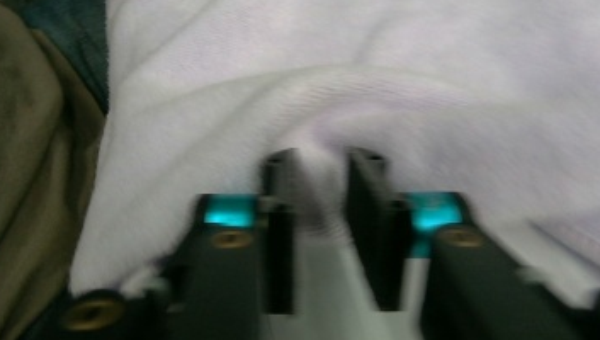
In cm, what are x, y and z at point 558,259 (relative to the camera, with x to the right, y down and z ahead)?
(8.1, 2.8, 11.9)

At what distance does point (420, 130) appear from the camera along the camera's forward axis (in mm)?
113

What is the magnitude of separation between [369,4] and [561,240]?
4.52 inches

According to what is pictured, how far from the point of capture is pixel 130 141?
125 mm

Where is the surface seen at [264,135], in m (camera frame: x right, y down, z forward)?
(-0.011, -0.010, 0.110)

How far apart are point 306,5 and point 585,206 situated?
125mm

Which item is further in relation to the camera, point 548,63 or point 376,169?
point 548,63

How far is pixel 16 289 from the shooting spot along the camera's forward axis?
0.183 metres

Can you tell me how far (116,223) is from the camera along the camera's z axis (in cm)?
11.2

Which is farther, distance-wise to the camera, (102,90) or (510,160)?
(102,90)

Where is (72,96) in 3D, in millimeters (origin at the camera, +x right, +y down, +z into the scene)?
(-161, -52, 252)

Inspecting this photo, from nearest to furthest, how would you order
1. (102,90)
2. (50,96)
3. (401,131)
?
(401,131), (50,96), (102,90)

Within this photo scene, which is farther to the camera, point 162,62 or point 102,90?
point 102,90

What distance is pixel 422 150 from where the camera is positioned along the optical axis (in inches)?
4.46

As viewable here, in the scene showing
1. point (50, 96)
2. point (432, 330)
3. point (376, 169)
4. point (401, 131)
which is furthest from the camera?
point (50, 96)

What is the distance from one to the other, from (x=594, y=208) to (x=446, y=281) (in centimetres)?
7.5

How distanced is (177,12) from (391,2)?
94mm

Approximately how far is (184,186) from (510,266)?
0.080 metres

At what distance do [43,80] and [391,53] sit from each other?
22.0 cm

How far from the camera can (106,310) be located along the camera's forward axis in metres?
0.055

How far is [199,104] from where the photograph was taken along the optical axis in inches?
4.90

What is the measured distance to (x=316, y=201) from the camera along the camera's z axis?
0.116m

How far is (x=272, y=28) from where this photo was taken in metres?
0.155
